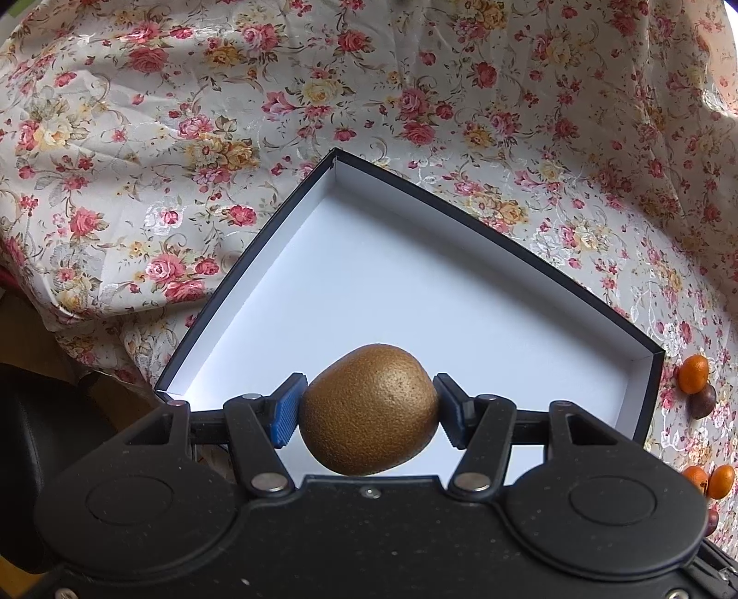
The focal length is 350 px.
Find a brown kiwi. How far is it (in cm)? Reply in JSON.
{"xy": [370, 410], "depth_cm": 11.1}
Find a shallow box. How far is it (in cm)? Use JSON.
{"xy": [362, 258], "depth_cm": 25.0}
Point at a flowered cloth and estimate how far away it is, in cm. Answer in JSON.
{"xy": [157, 130], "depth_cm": 19.2}
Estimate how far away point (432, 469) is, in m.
0.208
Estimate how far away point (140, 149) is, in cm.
18.9
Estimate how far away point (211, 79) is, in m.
0.199
